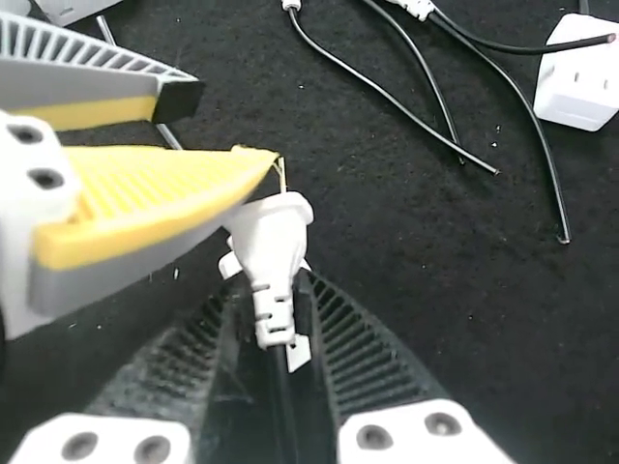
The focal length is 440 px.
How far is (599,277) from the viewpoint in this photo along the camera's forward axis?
180mm

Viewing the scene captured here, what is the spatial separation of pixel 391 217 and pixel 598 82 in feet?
0.336

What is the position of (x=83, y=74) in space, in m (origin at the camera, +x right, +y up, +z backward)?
(-0.051, 0.035, -0.103)

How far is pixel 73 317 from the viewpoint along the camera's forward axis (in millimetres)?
175

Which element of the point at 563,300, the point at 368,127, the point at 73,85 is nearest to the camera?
the point at 73,85

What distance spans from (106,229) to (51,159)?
1.4cm

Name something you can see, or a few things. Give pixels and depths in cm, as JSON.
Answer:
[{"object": "white two-prong plug", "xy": [269, 243], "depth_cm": 11.6}]

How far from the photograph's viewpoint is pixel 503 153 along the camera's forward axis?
0.197 meters

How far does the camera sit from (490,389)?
16.7 centimetres

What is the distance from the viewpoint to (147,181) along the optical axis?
0.087 m

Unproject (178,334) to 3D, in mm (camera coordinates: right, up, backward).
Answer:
(-27, -24, -95)

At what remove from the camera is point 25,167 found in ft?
0.219

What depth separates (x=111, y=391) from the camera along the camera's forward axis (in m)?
0.080

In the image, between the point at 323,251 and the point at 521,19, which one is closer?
the point at 323,251

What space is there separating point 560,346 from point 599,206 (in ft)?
0.210

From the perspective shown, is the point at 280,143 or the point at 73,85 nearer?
the point at 73,85

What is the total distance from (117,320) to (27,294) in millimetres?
107

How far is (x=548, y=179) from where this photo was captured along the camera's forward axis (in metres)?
0.193
